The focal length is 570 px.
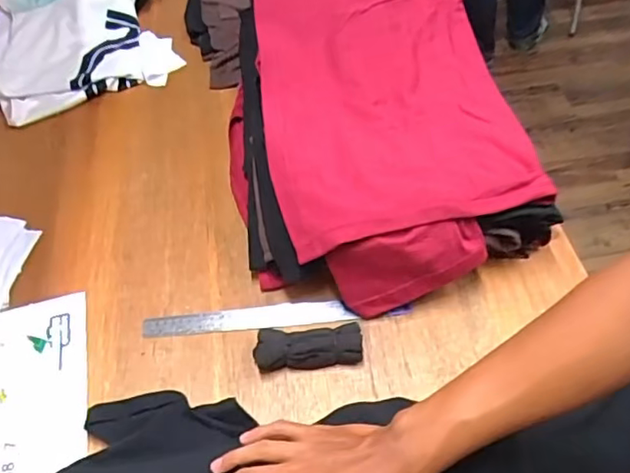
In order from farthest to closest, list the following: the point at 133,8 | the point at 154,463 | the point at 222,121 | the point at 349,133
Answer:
the point at 133,8, the point at 222,121, the point at 349,133, the point at 154,463

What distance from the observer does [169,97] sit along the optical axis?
3.230 feet

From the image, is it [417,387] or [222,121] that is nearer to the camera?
[417,387]

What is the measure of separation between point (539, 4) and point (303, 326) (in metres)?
2.19

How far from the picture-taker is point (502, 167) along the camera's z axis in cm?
70.2

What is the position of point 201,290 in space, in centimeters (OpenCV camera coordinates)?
(-14.8, 7.1, 74.6)

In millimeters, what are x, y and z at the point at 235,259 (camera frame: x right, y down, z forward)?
(-108, 31, 772)

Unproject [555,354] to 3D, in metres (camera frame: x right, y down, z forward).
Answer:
(0.182, 0.089, 0.432)

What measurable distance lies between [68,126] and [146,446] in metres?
0.57

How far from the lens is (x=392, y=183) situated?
2.233 ft

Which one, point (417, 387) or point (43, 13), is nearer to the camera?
point (417, 387)

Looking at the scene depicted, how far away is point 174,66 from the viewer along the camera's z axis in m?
1.01

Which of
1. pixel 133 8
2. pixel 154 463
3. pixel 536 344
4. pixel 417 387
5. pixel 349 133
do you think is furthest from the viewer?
pixel 133 8

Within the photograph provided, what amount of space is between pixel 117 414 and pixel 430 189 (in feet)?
1.45

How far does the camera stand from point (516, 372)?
0.45 metres

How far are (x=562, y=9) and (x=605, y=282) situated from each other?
7.749ft

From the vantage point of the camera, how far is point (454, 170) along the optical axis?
705 mm

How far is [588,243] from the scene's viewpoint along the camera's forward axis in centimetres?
170.6

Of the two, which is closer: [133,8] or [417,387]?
[417,387]

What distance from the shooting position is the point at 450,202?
0.65m

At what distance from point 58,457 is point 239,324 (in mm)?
245

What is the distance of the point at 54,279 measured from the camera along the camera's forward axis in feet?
2.50

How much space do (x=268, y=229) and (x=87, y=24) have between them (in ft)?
2.06
